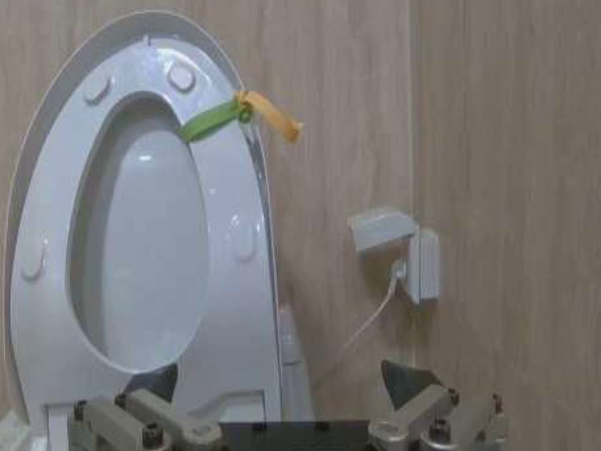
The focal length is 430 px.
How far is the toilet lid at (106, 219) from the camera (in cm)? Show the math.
Real size ≈ 36.9 cm
Endpoints: (7, 228), (267, 206)
Apparent size = sqrt((267 - 7)^2 + (228 - 206)^2) = 261 px
Distance from the camera = focal length * real size / apparent size = 430 * 36.9 / 261 = 60.8 cm
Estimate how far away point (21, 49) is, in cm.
89.8
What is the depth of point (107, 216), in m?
0.649
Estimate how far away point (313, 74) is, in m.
0.896
